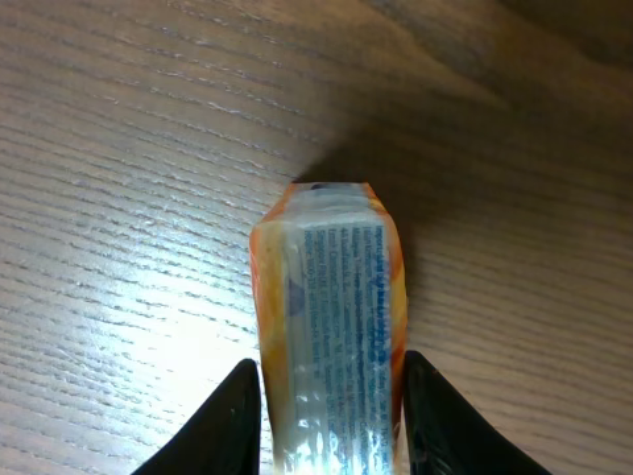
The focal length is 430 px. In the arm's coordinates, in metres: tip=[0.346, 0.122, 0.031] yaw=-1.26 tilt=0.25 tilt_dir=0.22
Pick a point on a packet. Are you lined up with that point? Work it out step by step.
Packet: pixel (323, 239)
Going straight down, the gripper lands at: (320, 392)
Gap right in the image ≈ 0.000 m
Gap up in the image ≈ 0.037 m
Image right, in the arm's axes = (cos(yaw), sin(yaw)) = (cos(-1.26), sin(-1.26)) = (0.306, -0.952)
Image up, in the arm's axes = (-sin(yaw), cos(yaw)) = (0.952, 0.306)
Move = gap right × image right + gap up × image up = 0.000 × (0.306, -0.952) + 0.037 × (0.952, 0.306) = (0.035, 0.011) m
Target = tip + move = (0.346, 0.122) + (0.035, 0.011) = (0.381, 0.133) m
Distance to move = √(0.035² + 0.011²) = 0.037 m
Lined up (within 0.02 m)? 0.037 ≥ 0.02, so no
